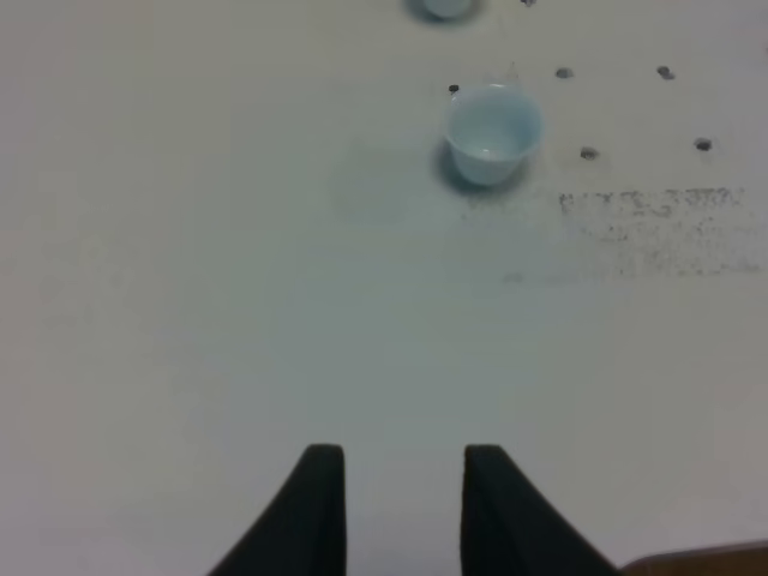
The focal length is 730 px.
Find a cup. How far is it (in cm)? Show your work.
Pixel: (495, 120)
Opposite edges: (493, 84), (493, 184)
Size in the image = 184 - 84 = 100 px
Real size ≈ 5.7 cm
Distance = focal length * real size / size in the image = 730 * 5.7 / 100 = 41.6 cm
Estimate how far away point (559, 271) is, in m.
0.398
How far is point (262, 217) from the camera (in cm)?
41.4
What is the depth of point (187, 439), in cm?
34.5
